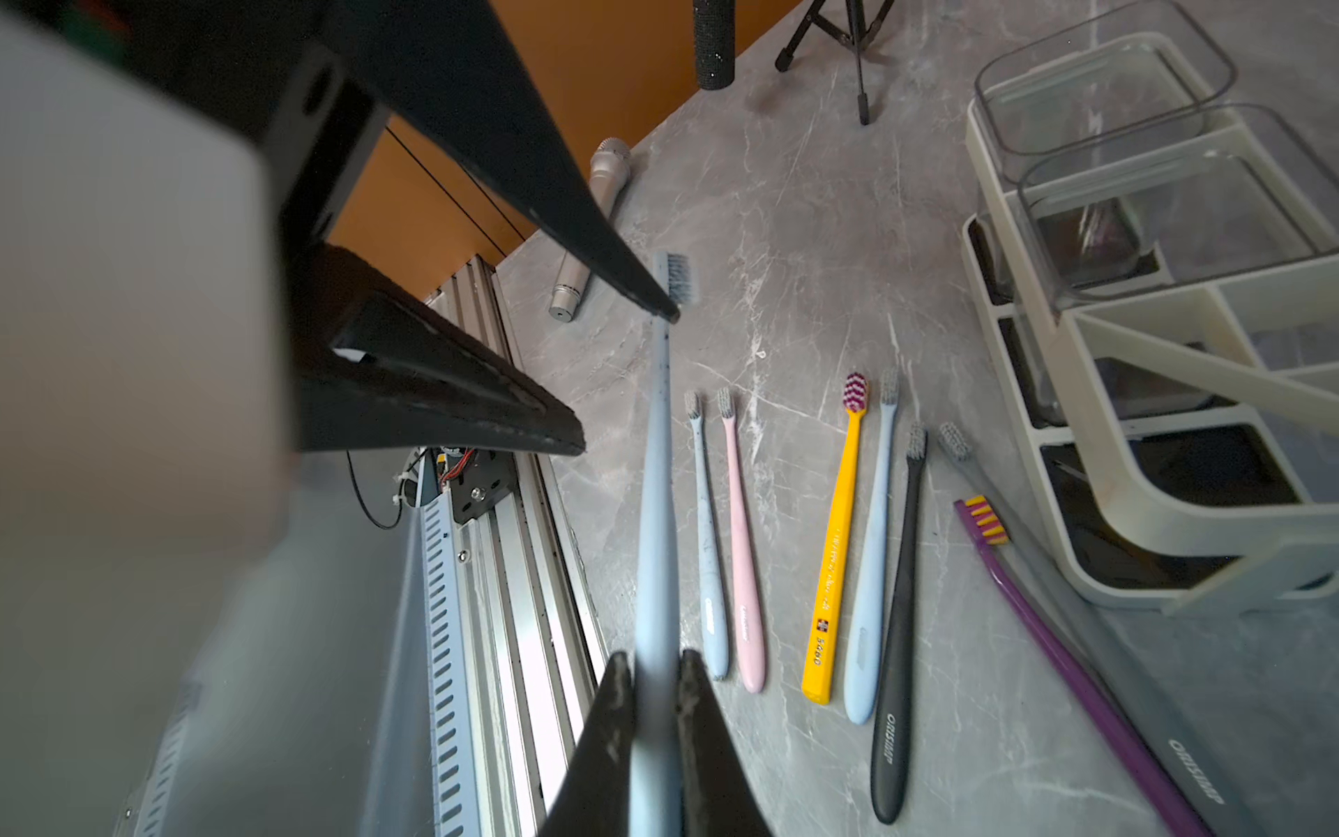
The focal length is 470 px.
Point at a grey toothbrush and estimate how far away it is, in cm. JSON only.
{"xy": [708, 562], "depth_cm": 30.0}
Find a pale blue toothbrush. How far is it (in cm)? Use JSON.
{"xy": [867, 620], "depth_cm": 24.4}
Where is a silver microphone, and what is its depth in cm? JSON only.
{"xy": [611, 169], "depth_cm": 54.9}
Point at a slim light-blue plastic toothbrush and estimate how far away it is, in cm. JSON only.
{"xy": [653, 774], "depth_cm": 7.7}
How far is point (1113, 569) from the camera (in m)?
0.200
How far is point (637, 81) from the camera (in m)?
0.615
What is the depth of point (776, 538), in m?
0.294
